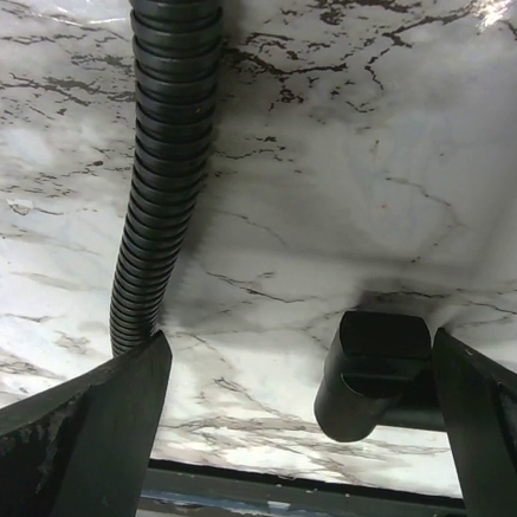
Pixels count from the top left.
Should the end effector go left or right so it's aligned with the ribbed hose at column 178, row 27?
left

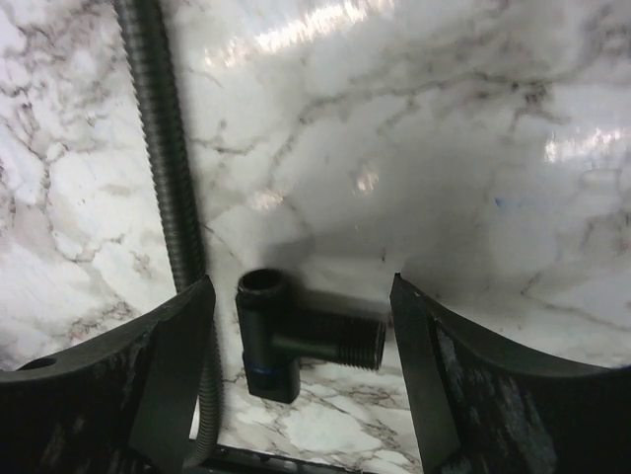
Should the end effector go left or right so it's aligned with the black hose at column 141, row 22?
left

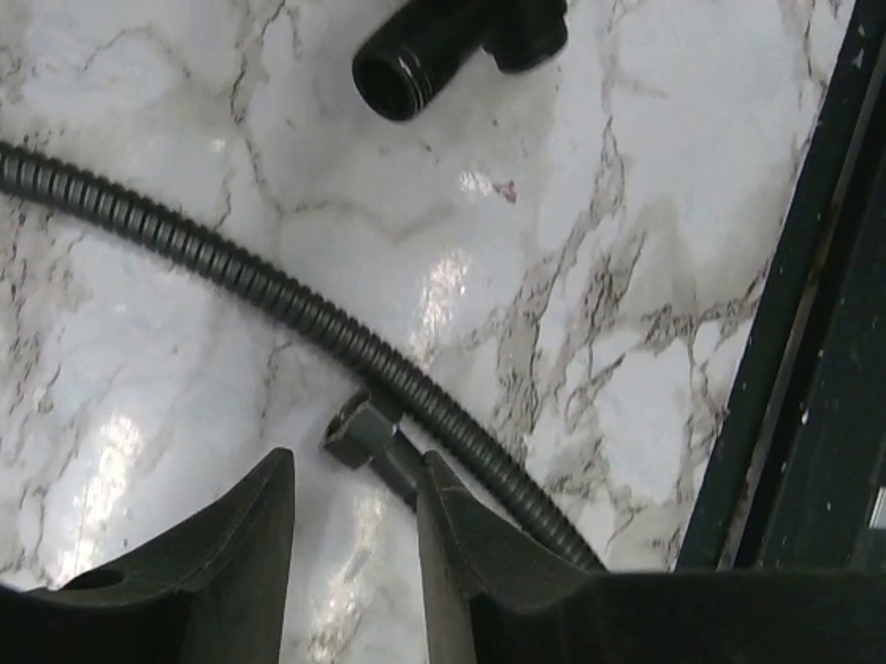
Should the end effector go left or right so it's aligned with the black elbow fitting at column 404, row 64?
right

